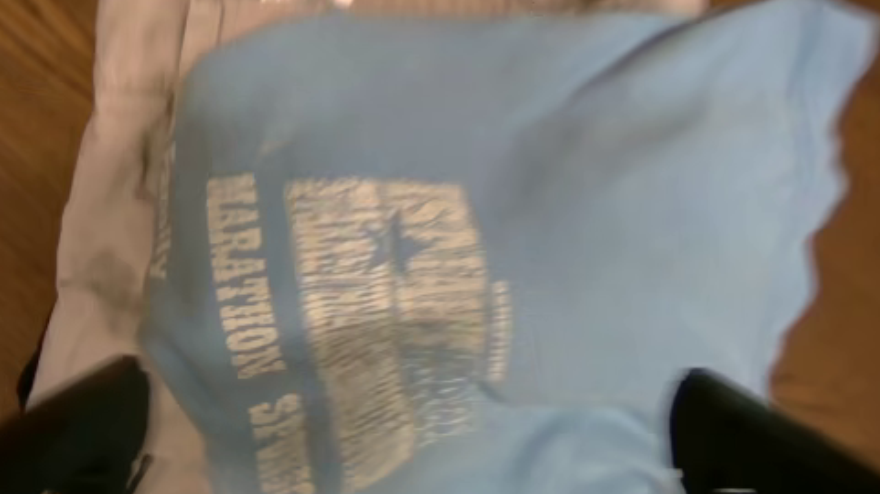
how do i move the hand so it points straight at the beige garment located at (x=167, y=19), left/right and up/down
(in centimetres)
Move the gripper 8.8 cm to the left and 3.0 cm up.
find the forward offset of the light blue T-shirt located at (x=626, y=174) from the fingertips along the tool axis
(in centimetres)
Looks like 9.6 cm.
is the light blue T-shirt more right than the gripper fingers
yes
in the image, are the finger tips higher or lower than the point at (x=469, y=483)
In the image, the finger tips appear higher than the point at (x=469, y=483).
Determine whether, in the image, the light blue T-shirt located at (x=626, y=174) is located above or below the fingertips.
The light blue T-shirt located at (x=626, y=174) appears above the fingertips in the image.
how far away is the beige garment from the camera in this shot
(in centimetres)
About 21.1 cm.
